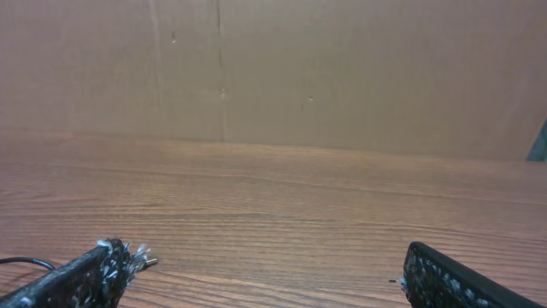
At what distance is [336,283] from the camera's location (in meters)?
0.30

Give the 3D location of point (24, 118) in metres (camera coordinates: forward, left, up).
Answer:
(0.692, 0.622, 0.086)

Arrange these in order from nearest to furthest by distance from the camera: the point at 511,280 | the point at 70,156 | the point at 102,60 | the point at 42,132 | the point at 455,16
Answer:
the point at 511,280, the point at 455,16, the point at 70,156, the point at 102,60, the point at 42,132

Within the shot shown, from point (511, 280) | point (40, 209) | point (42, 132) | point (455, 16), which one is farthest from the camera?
point (42, 132)

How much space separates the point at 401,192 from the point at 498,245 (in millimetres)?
145

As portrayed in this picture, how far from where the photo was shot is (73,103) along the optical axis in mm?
659

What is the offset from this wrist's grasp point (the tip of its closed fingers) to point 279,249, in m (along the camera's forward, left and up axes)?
(0.253, -0.010, -0.086)

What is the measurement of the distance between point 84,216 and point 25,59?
0.48 m

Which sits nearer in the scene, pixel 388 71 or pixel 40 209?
pixel 40 209

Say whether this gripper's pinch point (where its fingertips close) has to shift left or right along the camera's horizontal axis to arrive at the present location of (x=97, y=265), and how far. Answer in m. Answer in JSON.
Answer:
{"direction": "left", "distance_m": 0.047}

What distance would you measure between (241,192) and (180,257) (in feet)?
0.50

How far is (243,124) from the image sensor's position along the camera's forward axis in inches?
24.92

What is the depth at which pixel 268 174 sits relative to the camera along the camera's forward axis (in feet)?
1.70

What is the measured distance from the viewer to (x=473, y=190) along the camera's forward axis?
479 millimetres

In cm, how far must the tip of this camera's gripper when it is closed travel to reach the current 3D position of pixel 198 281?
24.6

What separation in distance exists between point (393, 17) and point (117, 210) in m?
0.58

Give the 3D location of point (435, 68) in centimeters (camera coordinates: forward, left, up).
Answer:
(54.1, -32.3, 16.6)

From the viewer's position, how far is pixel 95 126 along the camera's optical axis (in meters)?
0.68

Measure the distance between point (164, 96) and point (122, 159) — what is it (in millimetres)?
168

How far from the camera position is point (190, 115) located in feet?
2.10

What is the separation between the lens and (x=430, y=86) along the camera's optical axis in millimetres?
556

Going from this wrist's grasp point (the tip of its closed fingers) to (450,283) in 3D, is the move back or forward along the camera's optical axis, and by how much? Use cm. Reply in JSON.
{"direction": "back", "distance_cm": 2.2}

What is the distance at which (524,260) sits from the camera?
13.26 inches

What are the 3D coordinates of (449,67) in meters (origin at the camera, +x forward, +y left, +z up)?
(0.538, -0.348, 0.167)

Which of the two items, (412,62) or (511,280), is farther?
(412,62)

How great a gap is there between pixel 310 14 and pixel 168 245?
0.47m

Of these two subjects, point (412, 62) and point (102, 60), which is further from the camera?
point (102, 60)
